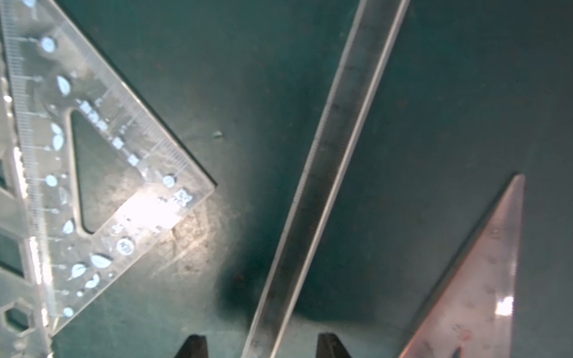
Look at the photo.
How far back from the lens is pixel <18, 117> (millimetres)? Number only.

90

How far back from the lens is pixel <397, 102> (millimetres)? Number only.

94

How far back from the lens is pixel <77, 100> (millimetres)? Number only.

90

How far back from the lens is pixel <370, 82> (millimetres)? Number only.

93

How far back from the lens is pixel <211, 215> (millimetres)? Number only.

100

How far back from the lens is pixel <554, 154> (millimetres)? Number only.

100

